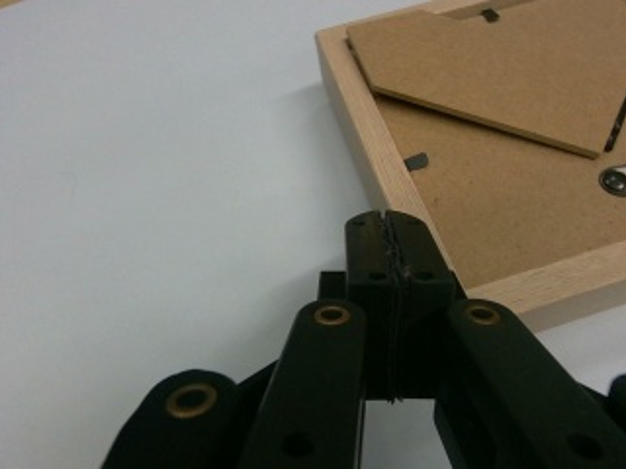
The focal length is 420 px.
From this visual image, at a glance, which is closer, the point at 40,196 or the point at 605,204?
the point at 605,204

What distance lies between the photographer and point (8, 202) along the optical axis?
175mm

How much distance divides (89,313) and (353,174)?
0.099 metres

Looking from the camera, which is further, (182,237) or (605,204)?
(182,237)

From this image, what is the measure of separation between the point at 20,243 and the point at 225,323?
0.296 feet

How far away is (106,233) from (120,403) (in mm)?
63

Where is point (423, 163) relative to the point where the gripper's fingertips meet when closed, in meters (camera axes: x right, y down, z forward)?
(0.015, -0.028, 0.012)

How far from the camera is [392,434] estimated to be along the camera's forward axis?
0.347ft

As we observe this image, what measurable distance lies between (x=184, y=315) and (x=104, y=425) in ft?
0.117

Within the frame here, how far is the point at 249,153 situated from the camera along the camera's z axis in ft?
0.547

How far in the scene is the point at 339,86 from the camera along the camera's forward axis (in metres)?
0.141

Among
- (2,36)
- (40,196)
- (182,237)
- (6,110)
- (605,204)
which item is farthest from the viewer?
(2,36)

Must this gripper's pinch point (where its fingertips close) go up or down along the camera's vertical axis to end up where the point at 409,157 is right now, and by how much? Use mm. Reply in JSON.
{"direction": "up", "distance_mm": 30}

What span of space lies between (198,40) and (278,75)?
5.5 cm

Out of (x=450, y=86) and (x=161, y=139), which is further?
(x=161, y=139)

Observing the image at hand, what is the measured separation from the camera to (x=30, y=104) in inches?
8.18

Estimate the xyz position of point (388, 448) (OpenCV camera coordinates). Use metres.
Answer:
(0.019, 0.054, 0.104)

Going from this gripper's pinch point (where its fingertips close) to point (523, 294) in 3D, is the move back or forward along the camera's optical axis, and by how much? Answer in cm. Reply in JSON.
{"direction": "back", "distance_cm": 1.9}

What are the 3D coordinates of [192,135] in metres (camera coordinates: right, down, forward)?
(-0.049, -0.041, 0.178)

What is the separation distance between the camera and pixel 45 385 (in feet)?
0.426

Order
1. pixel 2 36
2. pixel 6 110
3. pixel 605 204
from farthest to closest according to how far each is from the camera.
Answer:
pixel 2 36 → pixel 6 110 → pixel 605 204

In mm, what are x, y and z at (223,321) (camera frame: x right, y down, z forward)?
(-27, 26, 131)

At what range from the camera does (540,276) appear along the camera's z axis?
95 mm

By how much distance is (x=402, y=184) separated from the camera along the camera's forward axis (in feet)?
0.381

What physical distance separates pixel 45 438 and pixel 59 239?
0.070 meters

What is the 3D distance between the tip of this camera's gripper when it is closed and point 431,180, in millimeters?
29

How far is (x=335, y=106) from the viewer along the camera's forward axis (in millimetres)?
162
